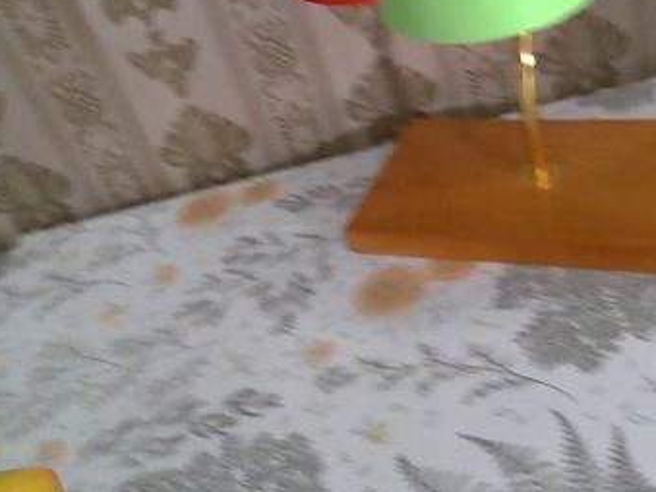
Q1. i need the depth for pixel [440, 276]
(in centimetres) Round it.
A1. around 42 cm

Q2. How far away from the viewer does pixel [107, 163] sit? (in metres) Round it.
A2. around 0.59 m

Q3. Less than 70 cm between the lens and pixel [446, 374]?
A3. yep

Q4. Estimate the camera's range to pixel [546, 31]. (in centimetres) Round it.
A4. around 51 cm

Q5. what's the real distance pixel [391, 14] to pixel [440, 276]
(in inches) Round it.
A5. around 7 in

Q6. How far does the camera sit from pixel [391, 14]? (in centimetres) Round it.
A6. around 27 cm

